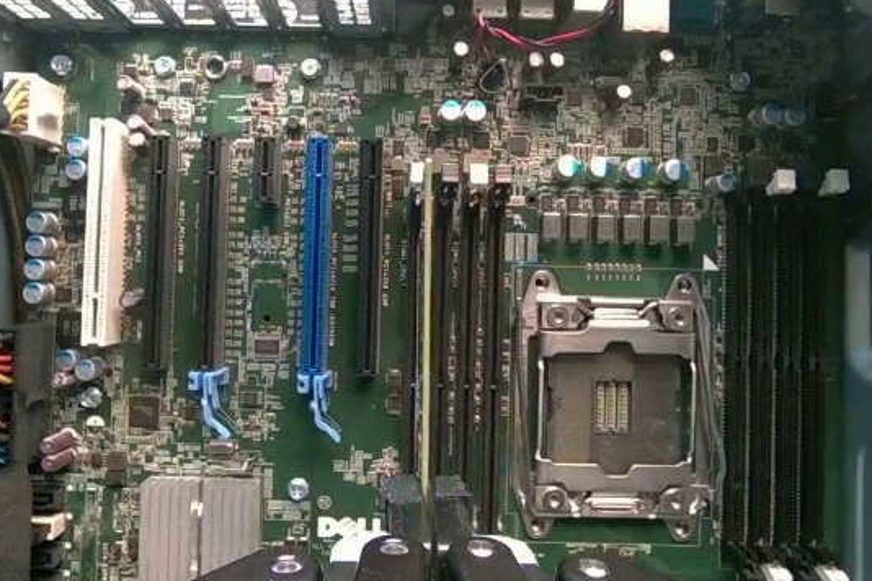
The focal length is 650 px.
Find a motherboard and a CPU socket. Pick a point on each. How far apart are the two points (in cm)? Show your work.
Motherboard: pixel (335, 270), depth ~ 25.4 cm
CPU socket: pixel (614, 428), depth ~ 24.8 cm
Gap across the image ~ 12.5 cm
Depth gap = 25.4 - 24.8 = 0.6 cm
Total distance = sqrt(gap across the image**2 + depth gap**2) = sqrt(12.5**2 + 0.6**2) = 12.5 cm
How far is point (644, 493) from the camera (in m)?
0.245
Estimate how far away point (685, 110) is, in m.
0.255
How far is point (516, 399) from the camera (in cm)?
24.9
